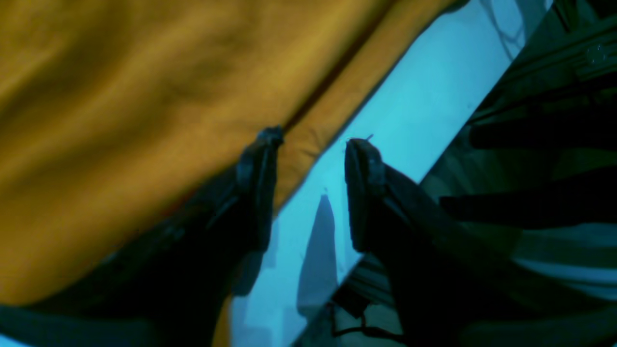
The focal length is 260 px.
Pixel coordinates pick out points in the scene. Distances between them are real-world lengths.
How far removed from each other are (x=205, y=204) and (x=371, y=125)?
0.107 meters

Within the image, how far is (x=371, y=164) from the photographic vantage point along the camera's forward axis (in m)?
0.082

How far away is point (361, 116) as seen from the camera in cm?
14.8

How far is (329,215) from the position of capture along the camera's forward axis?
130 mm

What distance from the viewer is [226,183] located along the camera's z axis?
8.1 cm

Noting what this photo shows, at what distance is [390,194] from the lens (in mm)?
75

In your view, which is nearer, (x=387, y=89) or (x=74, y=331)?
(x=74, y=331)

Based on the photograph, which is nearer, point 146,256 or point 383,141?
point 146,256

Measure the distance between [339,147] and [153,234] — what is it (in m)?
0.094

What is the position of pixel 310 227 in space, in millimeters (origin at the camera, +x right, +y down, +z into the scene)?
(-2, 25, 126)

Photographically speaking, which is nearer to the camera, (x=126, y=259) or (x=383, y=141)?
(x=126, y=259)

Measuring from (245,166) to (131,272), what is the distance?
0.134 feet

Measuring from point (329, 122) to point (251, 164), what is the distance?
6.0 cm

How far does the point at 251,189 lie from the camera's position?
0.268ft

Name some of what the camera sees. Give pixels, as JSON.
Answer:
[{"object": "shirt", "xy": [144, 96]}, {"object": "bare table", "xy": [414, 111]}]

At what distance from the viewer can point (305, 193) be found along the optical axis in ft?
0.416

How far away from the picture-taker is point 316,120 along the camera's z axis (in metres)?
0.131

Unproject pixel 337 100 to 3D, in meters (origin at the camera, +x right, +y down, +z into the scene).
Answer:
(0.012, -0.040, 0.136)
